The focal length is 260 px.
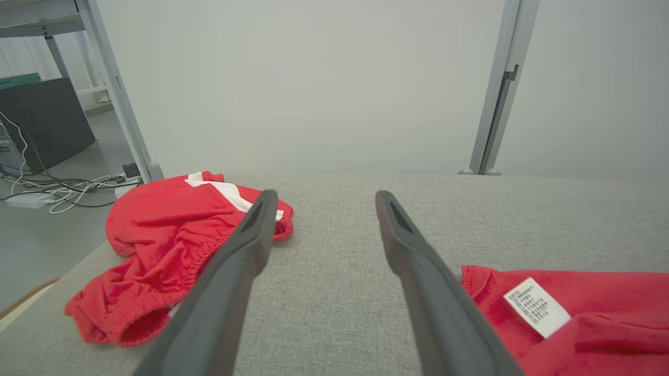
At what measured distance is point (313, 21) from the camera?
0.566 meters

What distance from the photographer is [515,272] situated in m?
0.210

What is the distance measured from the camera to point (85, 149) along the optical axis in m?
1.588

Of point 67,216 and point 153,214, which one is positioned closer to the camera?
point 153,214

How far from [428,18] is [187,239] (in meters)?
0.608

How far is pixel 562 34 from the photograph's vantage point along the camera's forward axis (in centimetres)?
51.2

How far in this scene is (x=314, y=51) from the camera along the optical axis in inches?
23.52

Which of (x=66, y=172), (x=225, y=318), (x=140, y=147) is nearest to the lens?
(x=225, y=318)

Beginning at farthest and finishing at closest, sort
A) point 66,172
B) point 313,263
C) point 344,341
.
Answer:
point 66,172 → point 313,263 → point 344,341

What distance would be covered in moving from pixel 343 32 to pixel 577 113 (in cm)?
58.3

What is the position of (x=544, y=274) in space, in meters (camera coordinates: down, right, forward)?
(0.076, 0.174, 0.205)

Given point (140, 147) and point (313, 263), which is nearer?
point (313, 263)

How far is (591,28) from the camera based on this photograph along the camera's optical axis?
0.497 metres

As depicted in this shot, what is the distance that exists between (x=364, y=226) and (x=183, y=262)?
0.182 meters

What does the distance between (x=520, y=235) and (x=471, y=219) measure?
0.158 feet

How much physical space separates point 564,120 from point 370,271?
67.7 centimetres

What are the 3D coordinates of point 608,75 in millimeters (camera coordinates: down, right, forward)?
(-241, 611, 533)

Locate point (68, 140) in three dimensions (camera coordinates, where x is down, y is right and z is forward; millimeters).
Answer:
(-253, -1583, 1441)

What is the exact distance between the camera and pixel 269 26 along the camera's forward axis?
58.3cm

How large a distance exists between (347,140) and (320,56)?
219 mm

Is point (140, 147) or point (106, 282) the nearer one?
point (106, 282)

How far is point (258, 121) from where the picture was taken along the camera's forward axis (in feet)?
2.306

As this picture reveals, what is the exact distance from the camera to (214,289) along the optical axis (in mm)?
67
